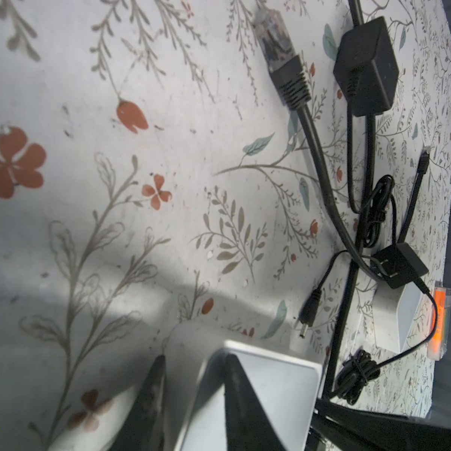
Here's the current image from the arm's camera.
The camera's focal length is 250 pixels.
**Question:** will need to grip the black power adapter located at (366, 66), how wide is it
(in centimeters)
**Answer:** About 4.6 cm

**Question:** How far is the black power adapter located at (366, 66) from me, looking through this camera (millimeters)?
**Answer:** About 168 mm

